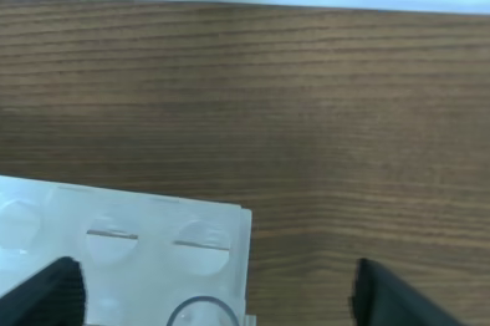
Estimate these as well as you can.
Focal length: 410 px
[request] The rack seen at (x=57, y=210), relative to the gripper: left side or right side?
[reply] Left.
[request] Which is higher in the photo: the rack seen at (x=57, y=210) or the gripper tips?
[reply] The rack seen at (x=57, y=210).
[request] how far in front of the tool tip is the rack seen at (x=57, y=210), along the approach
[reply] 3.5 centimetres.
